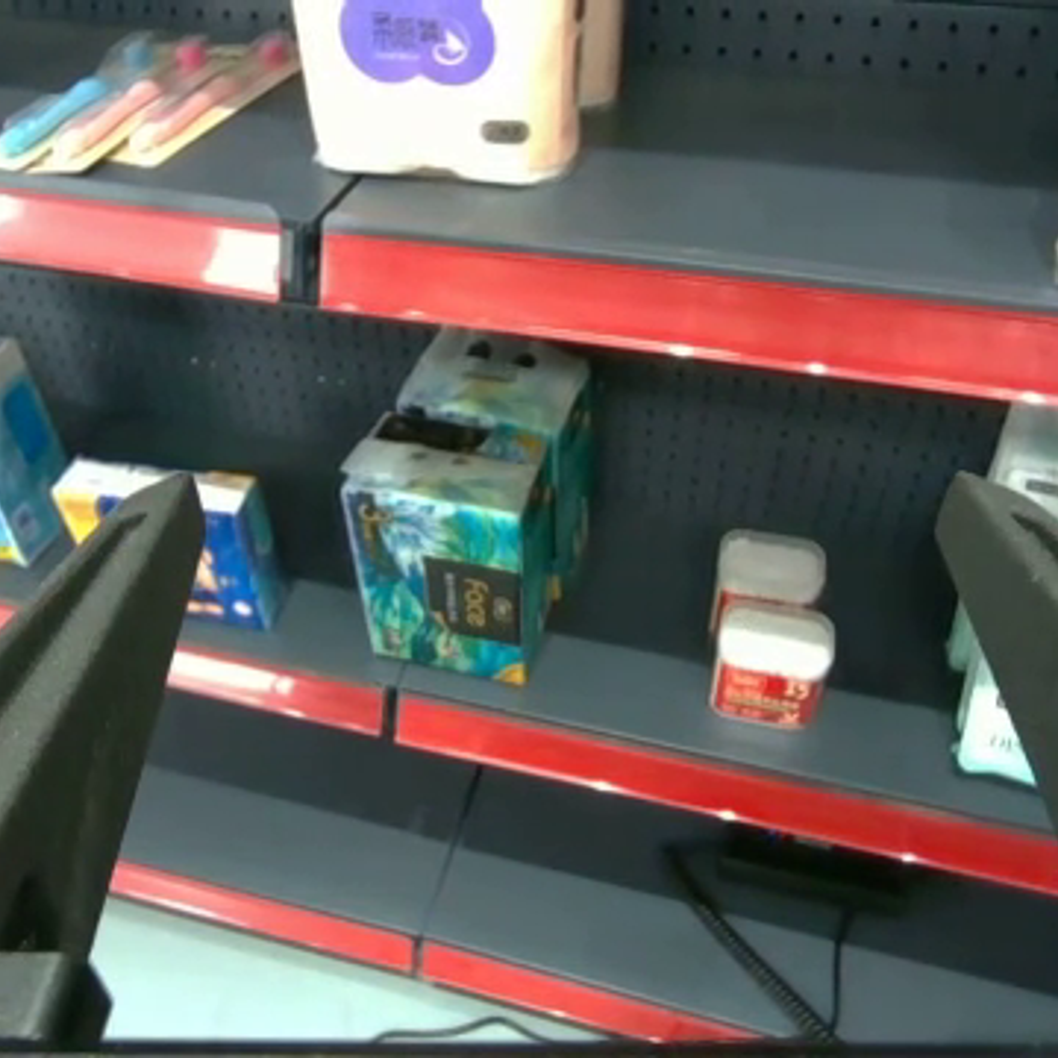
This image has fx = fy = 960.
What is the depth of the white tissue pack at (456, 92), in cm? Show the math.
True span ~ 14.8 cm
Opposite edges: (310, 92), (577, 92)
Span in the image = 577 - 310 = 267 px
Depth = focal length * true span / span in the image = 960 * 14.8 / 267 = 53.2 cm
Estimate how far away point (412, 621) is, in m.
0.741
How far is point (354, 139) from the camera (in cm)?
54.1
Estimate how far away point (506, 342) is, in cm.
78.2
